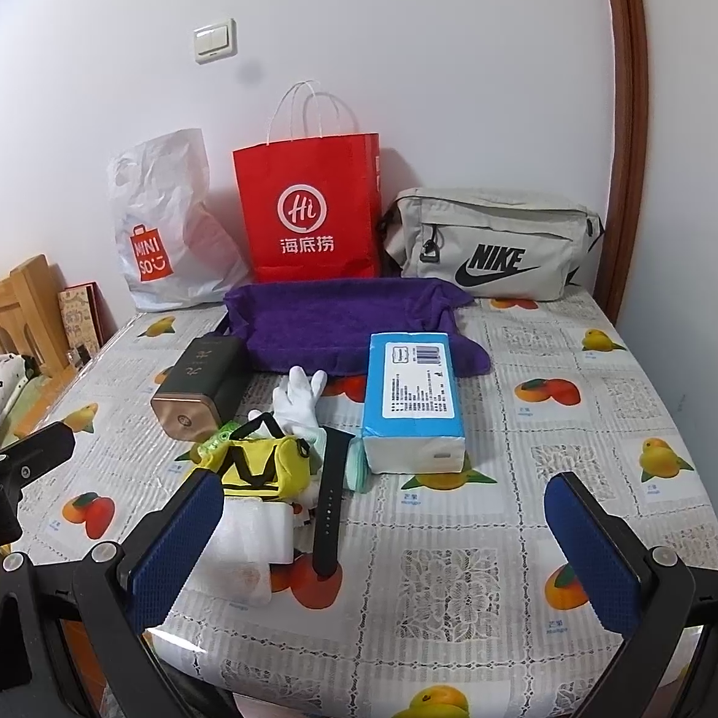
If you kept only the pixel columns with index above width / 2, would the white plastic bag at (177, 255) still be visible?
no
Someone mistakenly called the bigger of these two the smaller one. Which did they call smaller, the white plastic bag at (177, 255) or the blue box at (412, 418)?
the white plastic bag
